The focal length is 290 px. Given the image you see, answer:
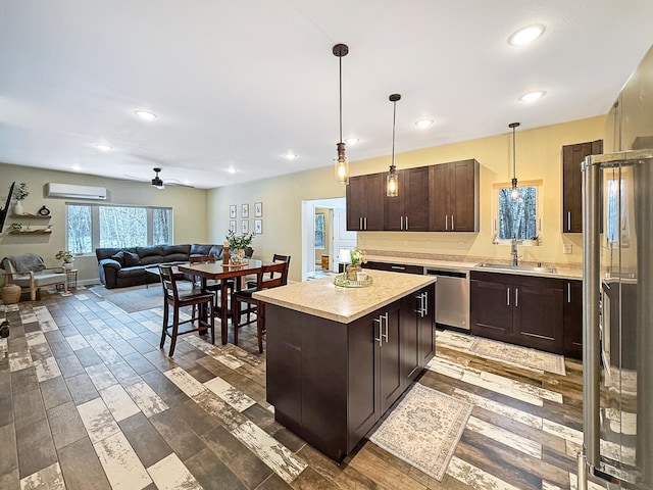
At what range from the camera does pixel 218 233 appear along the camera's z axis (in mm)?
9070

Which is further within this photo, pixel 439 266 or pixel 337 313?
pixel 439 266

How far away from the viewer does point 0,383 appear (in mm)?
2631

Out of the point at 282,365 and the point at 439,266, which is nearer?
the point at 282,365

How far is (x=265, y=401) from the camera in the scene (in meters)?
2.39

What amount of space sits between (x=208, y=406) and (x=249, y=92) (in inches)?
113

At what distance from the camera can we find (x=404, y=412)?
2.25m

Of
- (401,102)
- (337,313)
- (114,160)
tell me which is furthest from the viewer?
(114,160)

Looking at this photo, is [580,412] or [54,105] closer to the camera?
[580,412]

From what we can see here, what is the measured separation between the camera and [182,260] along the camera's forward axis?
8188 mm

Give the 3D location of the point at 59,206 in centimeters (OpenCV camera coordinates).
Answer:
(-619, -89, 662)

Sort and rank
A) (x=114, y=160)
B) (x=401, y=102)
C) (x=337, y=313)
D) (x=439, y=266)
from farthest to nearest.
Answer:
(x=114, y=160)
(x=439, y=266)
(x=401, y=102)
(x=337, y=313)

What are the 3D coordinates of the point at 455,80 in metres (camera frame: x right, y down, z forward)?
(1.17, -1.49, 2.58)

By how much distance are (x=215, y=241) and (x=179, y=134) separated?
18.1 feet

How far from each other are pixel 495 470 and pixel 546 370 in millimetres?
1702

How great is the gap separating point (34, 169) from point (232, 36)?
7143 millimetres

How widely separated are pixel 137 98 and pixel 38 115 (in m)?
1.53

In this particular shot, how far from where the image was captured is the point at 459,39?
2029 mm

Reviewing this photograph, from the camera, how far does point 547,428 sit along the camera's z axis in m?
2.07

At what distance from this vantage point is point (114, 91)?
279 cm

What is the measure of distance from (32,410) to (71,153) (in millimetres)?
4617

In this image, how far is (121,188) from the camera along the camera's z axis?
758cm

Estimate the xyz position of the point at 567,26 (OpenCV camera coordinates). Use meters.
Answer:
(1.59, -1.44, 1.88)
